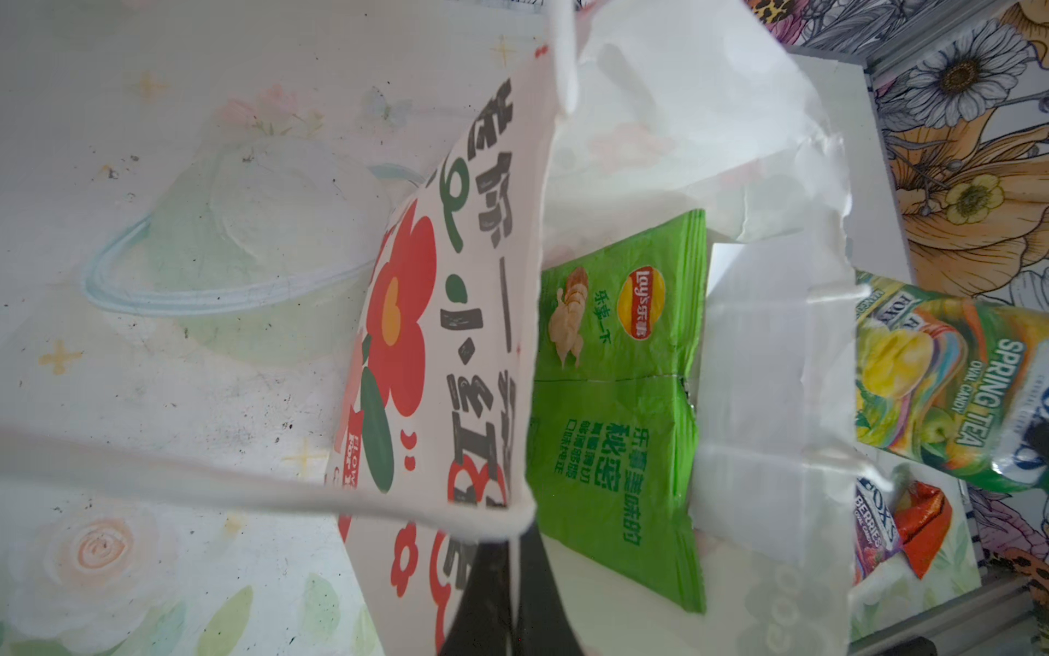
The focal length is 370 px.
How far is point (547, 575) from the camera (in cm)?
7.1
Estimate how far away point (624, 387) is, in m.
0.19
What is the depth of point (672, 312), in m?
0.17
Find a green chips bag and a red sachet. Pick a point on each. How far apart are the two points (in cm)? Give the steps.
Green chips bag: pixel (613, 433), depth ~ 19.0 cm
Red sachet: pixel (923, 511), depth ~ 45.1 cm
Gap across the image ~ 48.1 cm
Depth gap = 45.1 - 19.0 = 26.1 cm
Distance = sqrt(gap across the image**2 + depth gap**2) = sqrt(48.1**2 + 26.1**2) = 54.7 cm
